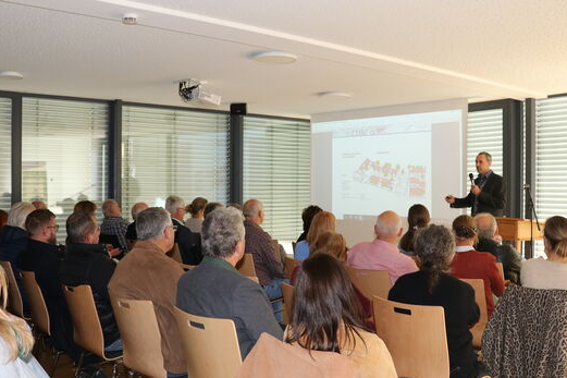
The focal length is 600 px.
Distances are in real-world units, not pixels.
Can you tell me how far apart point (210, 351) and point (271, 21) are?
286 cm

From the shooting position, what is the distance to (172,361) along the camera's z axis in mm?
3147

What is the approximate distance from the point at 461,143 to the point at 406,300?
5.81 meters

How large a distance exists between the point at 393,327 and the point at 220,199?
7302 millimetres

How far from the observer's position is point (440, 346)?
2.92 meters

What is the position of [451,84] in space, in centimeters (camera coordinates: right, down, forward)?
(201, -125, 731)

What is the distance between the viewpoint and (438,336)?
2911 mm

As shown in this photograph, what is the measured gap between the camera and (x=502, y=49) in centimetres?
564

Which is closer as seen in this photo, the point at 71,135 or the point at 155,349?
the point at 155,349

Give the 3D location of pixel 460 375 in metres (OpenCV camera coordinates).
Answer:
(0.90, 0.94, 3.08)

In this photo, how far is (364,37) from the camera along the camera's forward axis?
521 centimetres

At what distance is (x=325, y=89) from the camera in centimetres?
798

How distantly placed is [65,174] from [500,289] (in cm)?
639

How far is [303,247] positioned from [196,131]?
17.2ft

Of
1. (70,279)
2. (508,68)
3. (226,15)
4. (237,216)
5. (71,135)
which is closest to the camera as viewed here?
(237,216)

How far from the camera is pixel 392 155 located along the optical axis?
9.41 meters

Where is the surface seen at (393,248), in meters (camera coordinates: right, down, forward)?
(0.78, 0.43, 4.32)

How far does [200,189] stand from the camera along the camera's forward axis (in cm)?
990

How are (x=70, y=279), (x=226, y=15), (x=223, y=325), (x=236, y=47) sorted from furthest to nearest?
1. (x=236, y=47)
2. (x=226, y=15)
3. (x=70, y=279)
4. (x=223, y=325)

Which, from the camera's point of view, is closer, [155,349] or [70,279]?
[155,349]

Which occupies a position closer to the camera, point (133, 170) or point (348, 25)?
point (348, 25)

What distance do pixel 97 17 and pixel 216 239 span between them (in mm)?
2478

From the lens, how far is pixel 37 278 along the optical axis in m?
4.11
